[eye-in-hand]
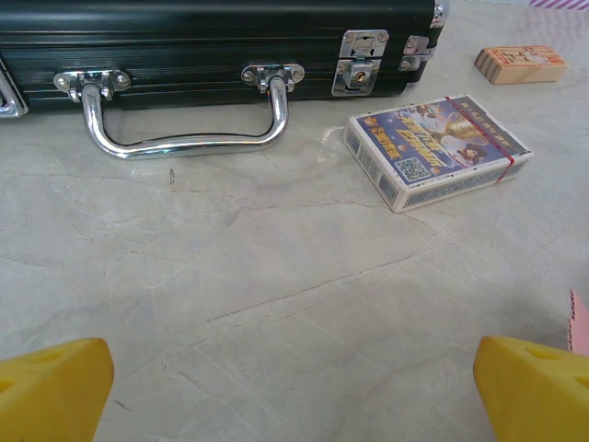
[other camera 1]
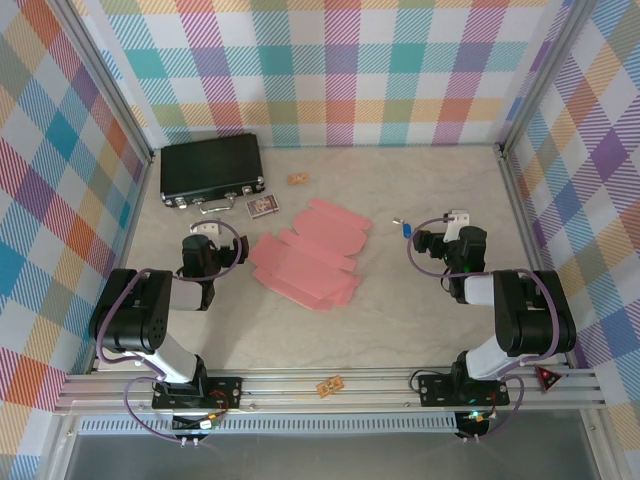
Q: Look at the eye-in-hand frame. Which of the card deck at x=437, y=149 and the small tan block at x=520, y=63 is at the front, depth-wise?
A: the card deck
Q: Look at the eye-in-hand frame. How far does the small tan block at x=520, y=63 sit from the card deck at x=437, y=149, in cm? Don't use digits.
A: fourteen centimetres
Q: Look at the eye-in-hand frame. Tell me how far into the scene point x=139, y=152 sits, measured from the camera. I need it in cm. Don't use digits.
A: nineteen centimetres
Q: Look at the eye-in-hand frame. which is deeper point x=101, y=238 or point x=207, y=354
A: point x=101, y=238
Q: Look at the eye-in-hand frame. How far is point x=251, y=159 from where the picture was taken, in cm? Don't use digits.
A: twenty centimetres
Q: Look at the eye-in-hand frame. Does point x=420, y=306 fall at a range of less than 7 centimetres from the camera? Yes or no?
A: no
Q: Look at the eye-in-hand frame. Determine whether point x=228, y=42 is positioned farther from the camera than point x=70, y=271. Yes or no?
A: yes
